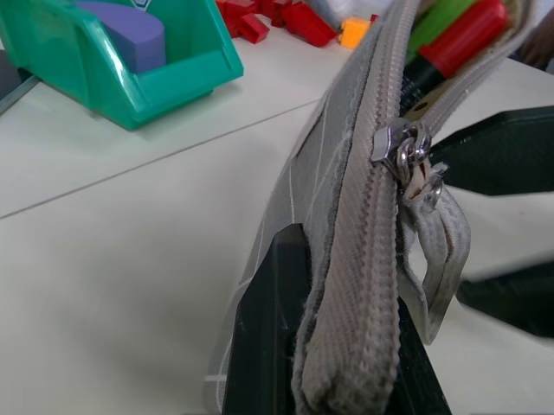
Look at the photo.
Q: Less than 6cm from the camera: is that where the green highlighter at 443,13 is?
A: No.
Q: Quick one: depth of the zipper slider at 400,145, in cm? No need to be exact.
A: About 7cm from the camera.
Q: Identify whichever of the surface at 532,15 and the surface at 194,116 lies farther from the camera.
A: My answer is the surface at 194,116.
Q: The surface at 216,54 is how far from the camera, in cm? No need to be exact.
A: Maybe 29cm.
